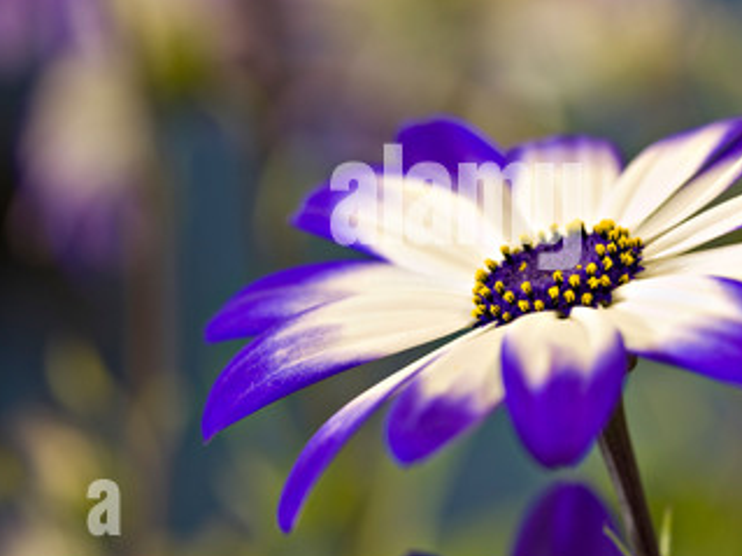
What's the range from the camera to the flower at column 559, row 305?
a. 3.7 cm b. 9.0 cm c. 5.7 cm d. 14.0 cm
=> d
Please tell me how long the flower disc florets is. Use cm.
=> 1.2 cm
distance camera the flower disc florets
a. 50.5 cm b. 14.4 cm c. 27.0 cm
=> b
